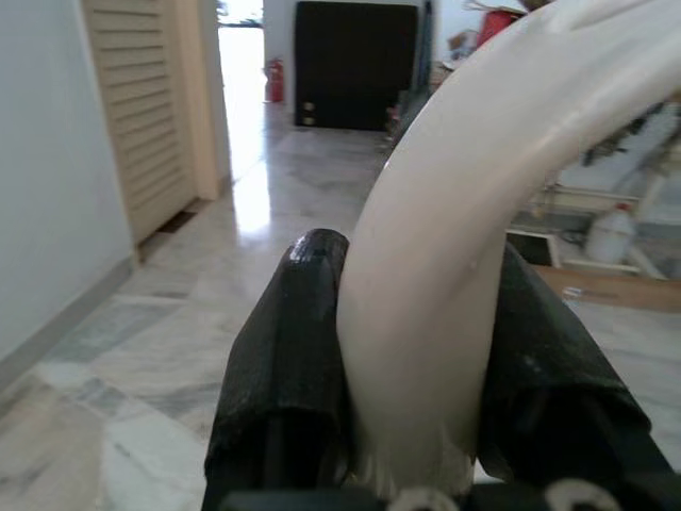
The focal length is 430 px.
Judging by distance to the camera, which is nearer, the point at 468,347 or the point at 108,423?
the point at 468,347

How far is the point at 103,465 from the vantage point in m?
0.859

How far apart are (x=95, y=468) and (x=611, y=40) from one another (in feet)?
3.484

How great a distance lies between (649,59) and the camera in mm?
60

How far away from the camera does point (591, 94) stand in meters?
0.062

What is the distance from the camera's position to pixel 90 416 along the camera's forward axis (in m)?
0.946

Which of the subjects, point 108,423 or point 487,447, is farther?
point 108,423

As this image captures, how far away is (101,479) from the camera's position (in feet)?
2.751

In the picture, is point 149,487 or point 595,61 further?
point 149,487

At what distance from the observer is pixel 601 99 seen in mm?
62

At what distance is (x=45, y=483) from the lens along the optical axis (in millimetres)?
829

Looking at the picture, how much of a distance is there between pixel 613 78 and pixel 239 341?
0.218 feet

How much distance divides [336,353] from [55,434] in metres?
1.107

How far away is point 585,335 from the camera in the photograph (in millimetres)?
67

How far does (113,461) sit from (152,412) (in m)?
0.119

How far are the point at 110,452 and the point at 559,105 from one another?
41.65 inches

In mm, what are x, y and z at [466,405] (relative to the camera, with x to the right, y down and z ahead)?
(18, 22, 61)

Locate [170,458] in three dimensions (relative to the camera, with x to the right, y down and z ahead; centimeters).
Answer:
(-34.8, 42.8, 87.5)

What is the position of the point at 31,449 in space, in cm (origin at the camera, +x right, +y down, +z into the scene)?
(-63.4, 41.2, 88.0)

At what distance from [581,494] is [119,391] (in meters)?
1.134

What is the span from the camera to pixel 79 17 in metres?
1.097
